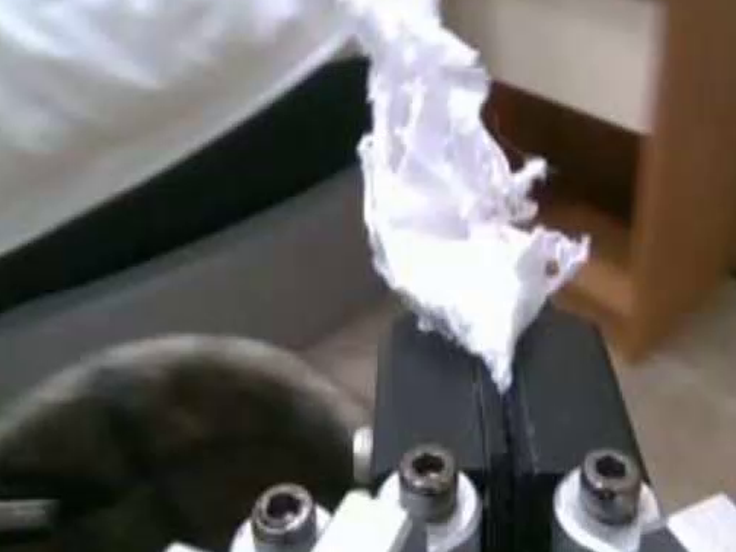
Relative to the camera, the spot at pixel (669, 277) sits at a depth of 41 inches.
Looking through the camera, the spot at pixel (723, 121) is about 40 inches away.
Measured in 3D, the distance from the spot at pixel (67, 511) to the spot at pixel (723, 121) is 38 inches.
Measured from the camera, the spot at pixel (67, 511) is 13 inches away.
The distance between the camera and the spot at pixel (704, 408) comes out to 39 inches.
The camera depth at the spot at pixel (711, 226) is 43 inches.
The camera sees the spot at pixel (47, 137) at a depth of 30 inches.
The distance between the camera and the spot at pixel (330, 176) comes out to 42 inches.
